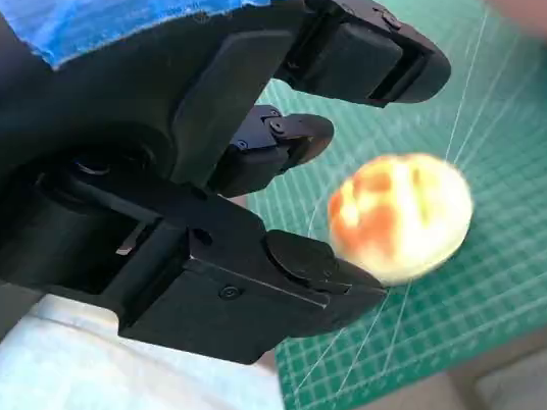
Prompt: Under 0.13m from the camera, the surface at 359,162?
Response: No

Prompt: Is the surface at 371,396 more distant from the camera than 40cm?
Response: No

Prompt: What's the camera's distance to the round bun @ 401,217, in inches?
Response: About 8.0in.

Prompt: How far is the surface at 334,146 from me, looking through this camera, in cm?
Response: Close to 33.0cm.

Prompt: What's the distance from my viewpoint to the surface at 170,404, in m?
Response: 0.391m.

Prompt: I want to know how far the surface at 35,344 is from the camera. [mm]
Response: Close to 310mm.

